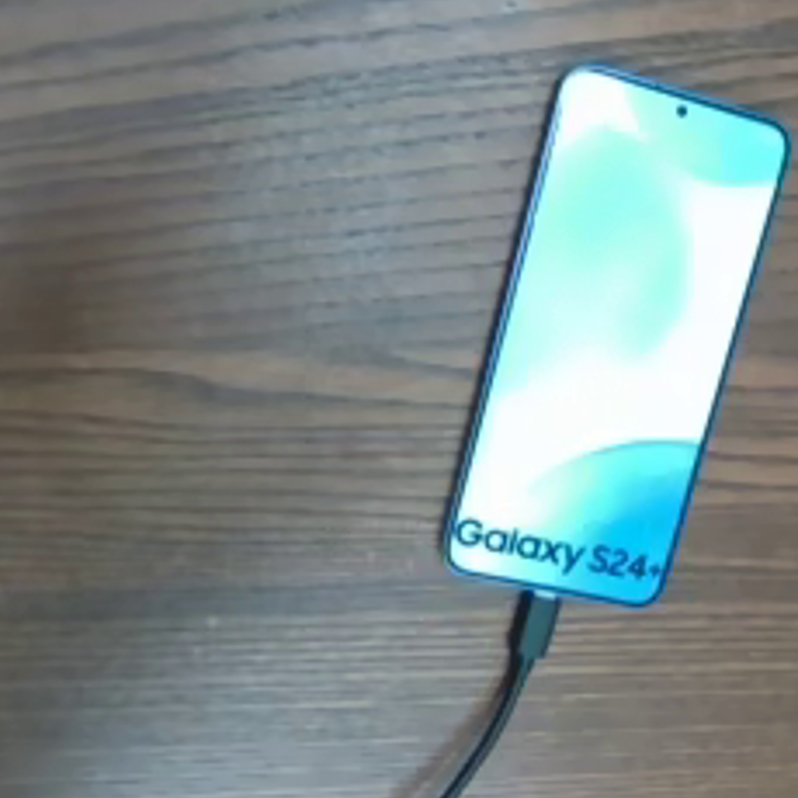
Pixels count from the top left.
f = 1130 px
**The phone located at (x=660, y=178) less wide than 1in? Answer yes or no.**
No

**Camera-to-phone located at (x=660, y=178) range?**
About 13.4in

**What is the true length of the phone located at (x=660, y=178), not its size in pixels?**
About 6.2in

